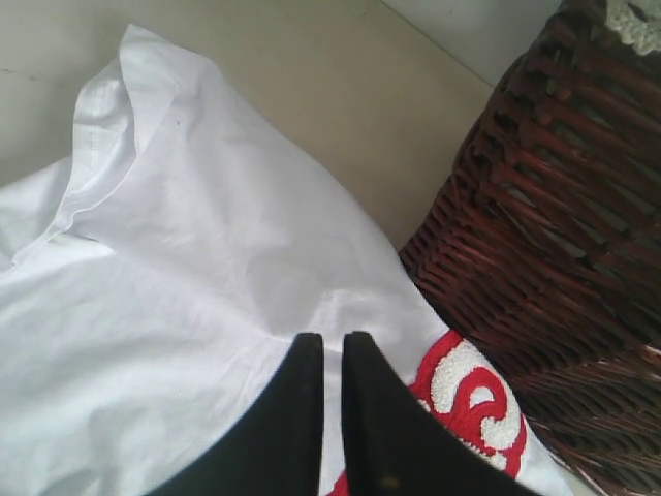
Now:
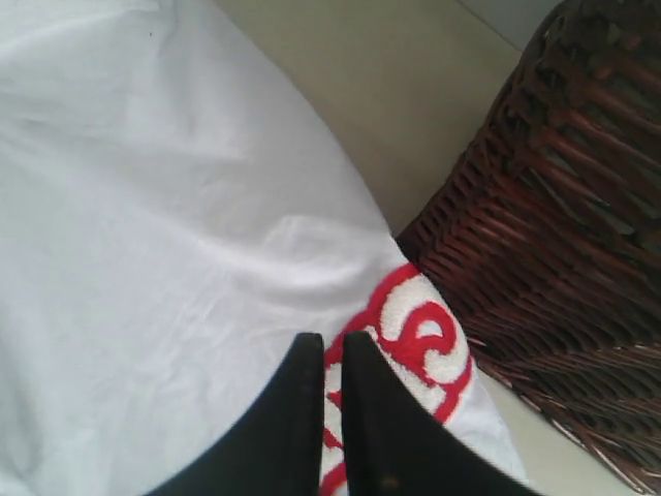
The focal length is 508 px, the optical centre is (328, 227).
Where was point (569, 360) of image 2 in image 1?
[545, 379]
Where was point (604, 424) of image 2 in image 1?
[584, 443]
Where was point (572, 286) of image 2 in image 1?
[540, 307]
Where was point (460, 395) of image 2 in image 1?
moved
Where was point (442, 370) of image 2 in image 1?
moved
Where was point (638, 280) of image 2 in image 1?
[595, 300]
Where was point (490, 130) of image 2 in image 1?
[459, 167]
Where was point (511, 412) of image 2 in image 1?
hidden
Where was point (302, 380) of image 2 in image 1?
on the gripper
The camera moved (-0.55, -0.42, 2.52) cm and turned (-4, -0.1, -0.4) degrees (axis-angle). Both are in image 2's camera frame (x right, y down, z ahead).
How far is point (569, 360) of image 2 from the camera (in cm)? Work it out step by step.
Same point in image 1: (545, 379)
Lens distortion: small
With the camera's turn undone = (545, 379) rotated by (4, 0.1, 0.4) degrees = (541, 343)
Shift in x = 541 − 569 = -28 px
Pixels from centre = 541 − 328 = 213 px
Depth = (focal length × move right − pixels from centre × move ahead) / shift = (508 × (-0.55) − 213 × 2.52) / (-28) = (-279.4 − 536.76) / (-28) = -816.16 / (-28) = 29.1 cm
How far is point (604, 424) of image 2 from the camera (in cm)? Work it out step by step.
Same point in image 1: (584, 443)
Lens distortion: small
With the camera's turn undone = (584, 443) rotated by (4, 0.1, 0.4) degrees = (577, 404)
Shift in x = 577 − 604 = -27 px
Pixels from centre = 577 − 328 = 249 px
Depth = (focal length × move right − pixels from centre × move ahead) / shift = (508 × (-0.55) − 249 × 2.52) / (-27) = (-279.4 − 627.48) / (-27) = -906.88 / (-27) = 33.6 cm
